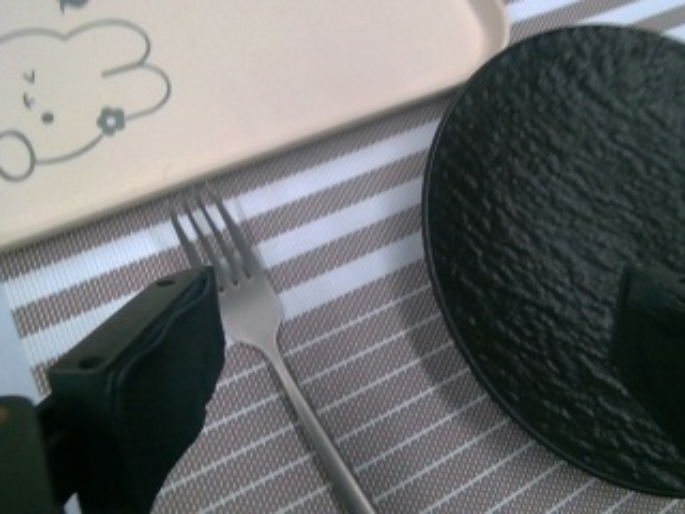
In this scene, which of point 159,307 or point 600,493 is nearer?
point 159,307

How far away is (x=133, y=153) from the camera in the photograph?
19.6 cm

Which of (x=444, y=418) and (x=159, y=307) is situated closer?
(x=159, y=307)

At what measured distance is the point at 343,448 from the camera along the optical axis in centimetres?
17.7

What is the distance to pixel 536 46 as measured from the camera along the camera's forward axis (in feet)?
0.677

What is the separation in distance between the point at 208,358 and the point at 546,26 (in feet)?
0.798

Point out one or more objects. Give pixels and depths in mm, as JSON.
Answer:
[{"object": "cream tray", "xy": [245, 86], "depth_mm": 208}, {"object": "fork", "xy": [253, 330], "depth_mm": 183}, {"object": "black textured plate", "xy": [609, 215], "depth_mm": 205}, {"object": "striped placemat", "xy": [352, 266], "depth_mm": 196}]

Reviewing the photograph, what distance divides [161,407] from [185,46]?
184mm

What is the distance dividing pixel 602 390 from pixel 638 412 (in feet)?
0.053

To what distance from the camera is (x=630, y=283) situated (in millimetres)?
84

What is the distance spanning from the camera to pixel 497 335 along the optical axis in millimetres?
177

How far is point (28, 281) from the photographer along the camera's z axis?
0.181 meters

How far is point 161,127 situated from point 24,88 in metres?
0.056

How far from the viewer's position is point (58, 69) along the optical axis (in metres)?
0.201

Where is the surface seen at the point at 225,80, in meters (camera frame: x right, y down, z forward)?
(-0.051, -0.078, 0.208)

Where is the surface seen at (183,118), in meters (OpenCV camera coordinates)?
(-0.067, -0.058, 0.201)

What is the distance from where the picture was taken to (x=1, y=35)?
0.663 feet

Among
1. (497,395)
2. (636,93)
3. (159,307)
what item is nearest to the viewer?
(159,307)
